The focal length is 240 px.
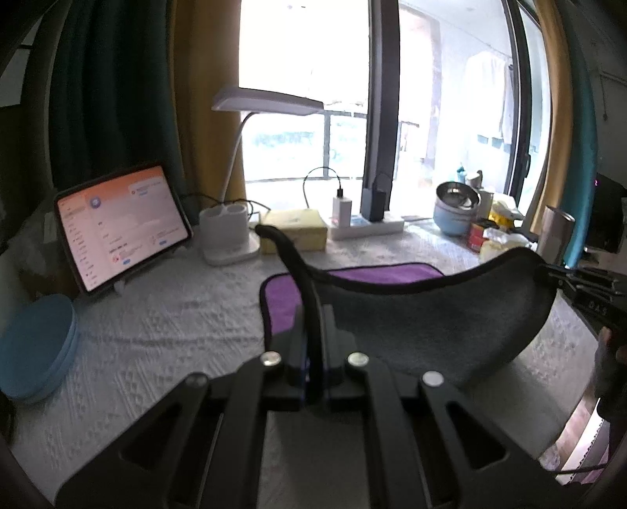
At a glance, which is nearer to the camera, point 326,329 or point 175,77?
point 326,329

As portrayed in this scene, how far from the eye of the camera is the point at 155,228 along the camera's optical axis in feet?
1.199

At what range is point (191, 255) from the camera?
40.2 cm

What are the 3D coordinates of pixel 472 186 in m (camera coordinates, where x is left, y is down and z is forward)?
(-0.422, -0.176, 0.509)

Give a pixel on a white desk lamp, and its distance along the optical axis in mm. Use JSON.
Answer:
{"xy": [231, 235], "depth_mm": 416}

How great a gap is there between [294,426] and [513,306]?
0.228 m

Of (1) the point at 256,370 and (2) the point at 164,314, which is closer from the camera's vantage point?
(1) the point at 256,370

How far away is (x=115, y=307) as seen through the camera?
25.8 cm

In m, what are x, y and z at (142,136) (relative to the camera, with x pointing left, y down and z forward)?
(0.333, -0.229, 0.343)

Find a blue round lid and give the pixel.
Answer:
(35, 352)

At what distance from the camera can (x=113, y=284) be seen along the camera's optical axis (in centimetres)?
28.2

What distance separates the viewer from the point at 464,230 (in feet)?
1.571

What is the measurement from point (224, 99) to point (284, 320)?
257 millimetres

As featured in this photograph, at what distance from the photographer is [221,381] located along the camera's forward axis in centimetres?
7.1

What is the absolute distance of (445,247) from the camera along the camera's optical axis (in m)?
0.471

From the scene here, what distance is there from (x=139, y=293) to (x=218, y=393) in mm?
327

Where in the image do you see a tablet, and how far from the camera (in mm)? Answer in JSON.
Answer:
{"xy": [122, 227], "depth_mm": 309}

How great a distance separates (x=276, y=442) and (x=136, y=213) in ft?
1.323

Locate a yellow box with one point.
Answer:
(294, 231)

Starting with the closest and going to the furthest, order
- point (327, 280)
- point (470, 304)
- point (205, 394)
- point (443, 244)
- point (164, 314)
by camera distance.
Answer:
point (205, 394), point (327, 280), point (470, 304), point (164, 314), point (443, 244)

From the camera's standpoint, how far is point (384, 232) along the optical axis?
52.0 centimetres
